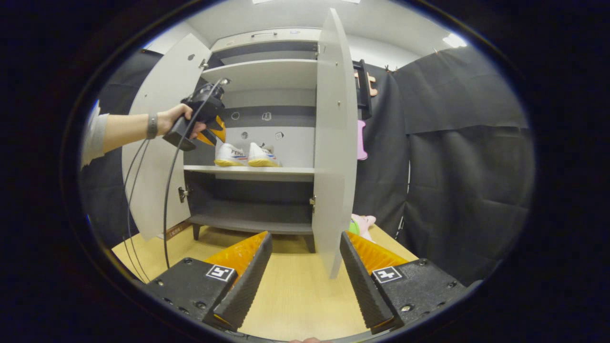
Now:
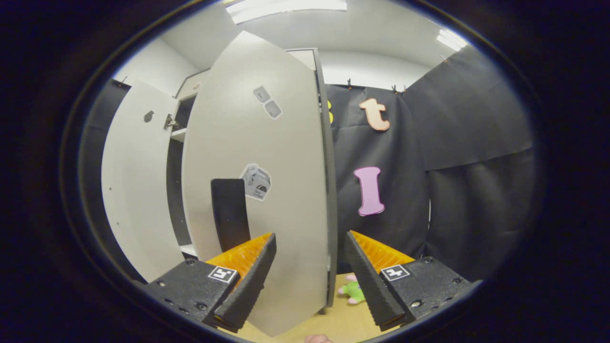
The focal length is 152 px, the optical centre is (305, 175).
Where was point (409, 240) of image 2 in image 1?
[390, 194]
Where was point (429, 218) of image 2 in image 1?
[408, 179]
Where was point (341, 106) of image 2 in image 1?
hidden
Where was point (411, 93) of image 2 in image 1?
[401, 73]
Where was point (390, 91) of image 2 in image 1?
[382, 68]
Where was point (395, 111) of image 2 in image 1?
[384, 84]
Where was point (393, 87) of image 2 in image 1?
[386, 67]
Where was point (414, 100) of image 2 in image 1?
[403, 78]
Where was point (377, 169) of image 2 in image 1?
[363, 123]
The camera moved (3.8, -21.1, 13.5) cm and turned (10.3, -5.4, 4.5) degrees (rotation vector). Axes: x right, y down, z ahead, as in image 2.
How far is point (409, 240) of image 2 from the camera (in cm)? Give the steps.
Match in image 1: (390, 194)
Lens distortion: too large to triangulate
Depth by eye ~ 74.5 cm
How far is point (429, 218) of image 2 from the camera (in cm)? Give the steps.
Match in image 1: (408, 179)
Lens distortion: too large to triangulate
Depth by eye ~ 73.1 cm
